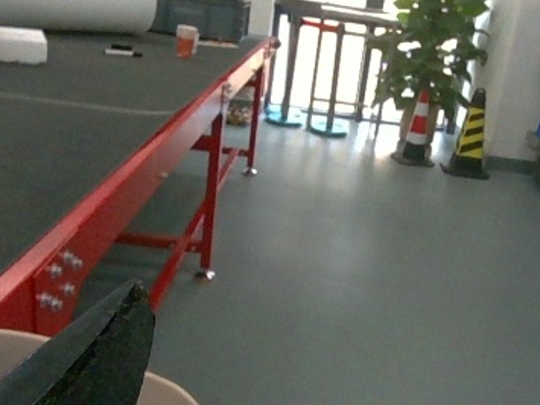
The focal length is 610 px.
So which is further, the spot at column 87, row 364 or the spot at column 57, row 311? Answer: The spot at column 57, row 311.
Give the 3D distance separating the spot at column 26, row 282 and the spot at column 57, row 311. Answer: 120 millimeters.
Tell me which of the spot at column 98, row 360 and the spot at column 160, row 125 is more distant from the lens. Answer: The spot at column 160, row 125.
